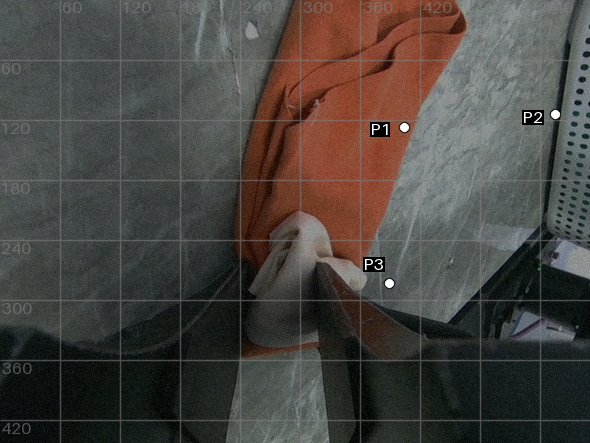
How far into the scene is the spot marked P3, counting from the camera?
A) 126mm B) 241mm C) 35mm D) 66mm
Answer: B
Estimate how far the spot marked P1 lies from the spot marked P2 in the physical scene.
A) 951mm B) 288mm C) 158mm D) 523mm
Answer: B
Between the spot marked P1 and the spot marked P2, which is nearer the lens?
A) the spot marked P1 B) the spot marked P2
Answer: A
